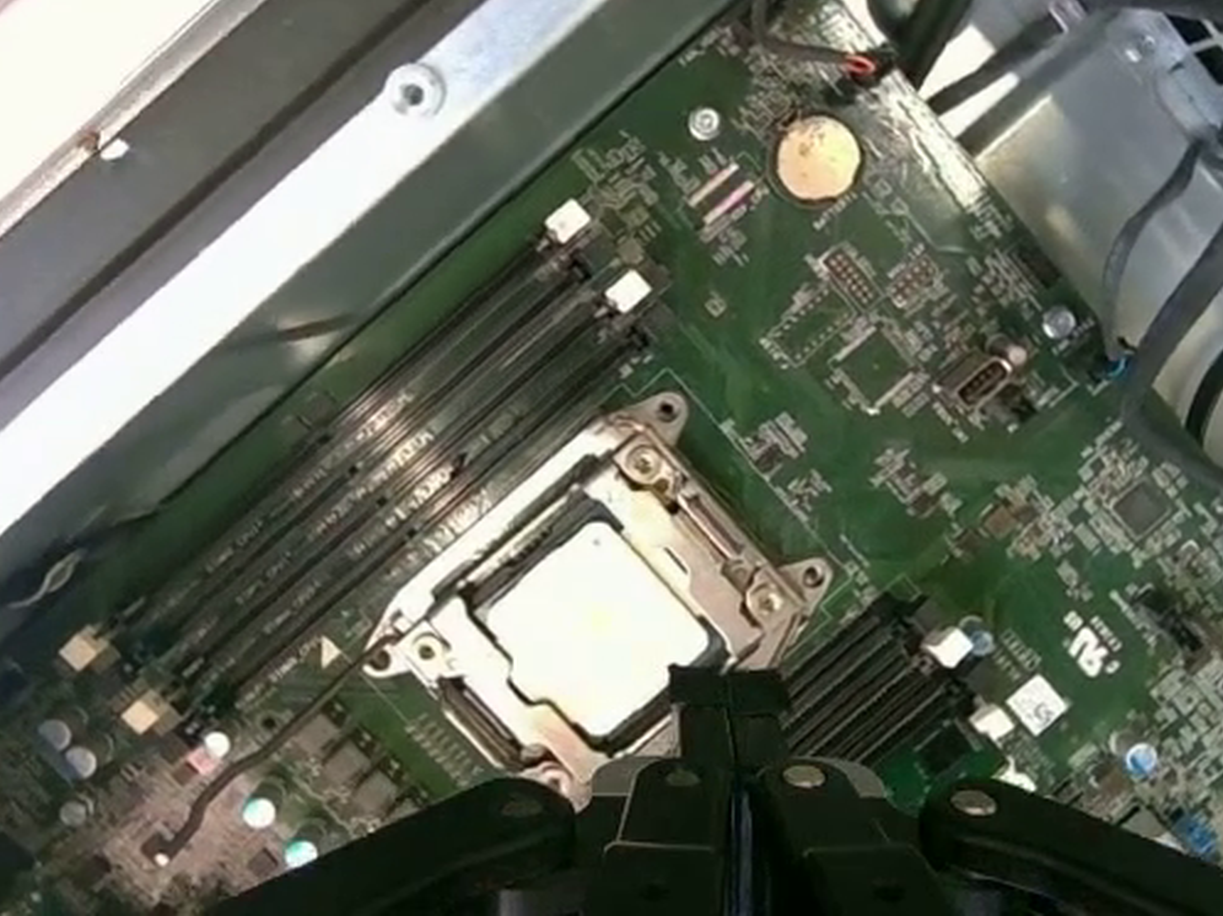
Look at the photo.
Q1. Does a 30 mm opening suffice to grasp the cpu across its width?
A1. No.

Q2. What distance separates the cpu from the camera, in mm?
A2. 237 mm.

